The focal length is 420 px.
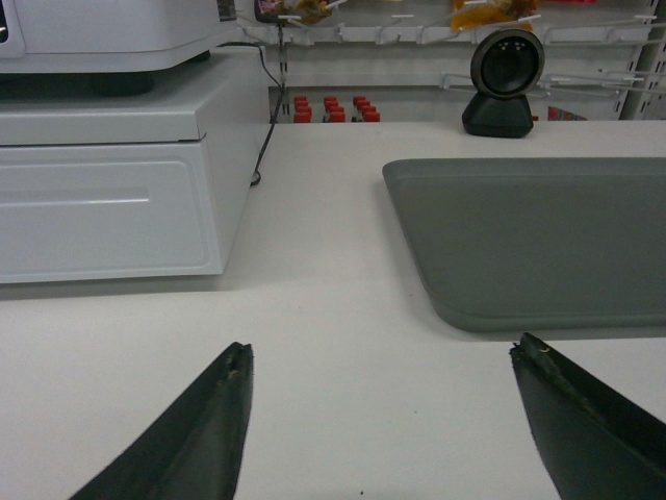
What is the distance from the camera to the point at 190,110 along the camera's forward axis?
20.7 cm

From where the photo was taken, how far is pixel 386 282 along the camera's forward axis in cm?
27.7

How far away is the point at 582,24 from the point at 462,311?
3.717ft

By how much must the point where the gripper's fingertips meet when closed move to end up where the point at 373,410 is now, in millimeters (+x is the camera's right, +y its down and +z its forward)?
(6, 46, 88)

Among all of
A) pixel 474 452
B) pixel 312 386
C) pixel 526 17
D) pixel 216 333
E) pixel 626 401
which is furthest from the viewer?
pixel 526 17

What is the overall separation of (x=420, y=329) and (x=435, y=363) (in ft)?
0.087

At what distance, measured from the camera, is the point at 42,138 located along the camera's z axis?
0.671 feet

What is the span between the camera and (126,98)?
0.766ft

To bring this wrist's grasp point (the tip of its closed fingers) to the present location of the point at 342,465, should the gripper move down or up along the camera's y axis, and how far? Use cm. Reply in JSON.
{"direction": "down", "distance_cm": 6.0}

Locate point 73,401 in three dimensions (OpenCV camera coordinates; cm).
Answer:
(-12.4, 6.7, 19.2)

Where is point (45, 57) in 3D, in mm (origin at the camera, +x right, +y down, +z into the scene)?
(-138, -94, 195)

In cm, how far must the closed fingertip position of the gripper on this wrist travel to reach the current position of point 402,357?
12.3

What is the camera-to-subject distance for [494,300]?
25.7cm

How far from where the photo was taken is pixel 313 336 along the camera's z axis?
231mm

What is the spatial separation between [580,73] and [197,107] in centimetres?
119.7

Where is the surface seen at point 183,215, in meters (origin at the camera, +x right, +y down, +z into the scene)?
(-0.087, -0.024, 0.233)

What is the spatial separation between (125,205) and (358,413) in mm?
163

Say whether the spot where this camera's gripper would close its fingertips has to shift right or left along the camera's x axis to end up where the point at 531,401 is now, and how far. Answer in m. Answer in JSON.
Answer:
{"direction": "right", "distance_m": 0.033}

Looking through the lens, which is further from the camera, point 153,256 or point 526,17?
point 526,17

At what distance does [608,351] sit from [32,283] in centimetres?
34.7

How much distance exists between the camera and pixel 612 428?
0.238ft

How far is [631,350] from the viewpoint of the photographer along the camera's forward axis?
223mm

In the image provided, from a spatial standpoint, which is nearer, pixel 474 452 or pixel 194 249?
pixel 474 452

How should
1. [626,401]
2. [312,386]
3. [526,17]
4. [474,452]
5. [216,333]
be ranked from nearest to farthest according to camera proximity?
[626,401] → [474,452] → [312,386] → [216,333] → [526,17]

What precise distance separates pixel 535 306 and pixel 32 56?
0.294m

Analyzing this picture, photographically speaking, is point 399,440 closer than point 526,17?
Yes

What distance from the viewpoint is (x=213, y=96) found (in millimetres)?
246
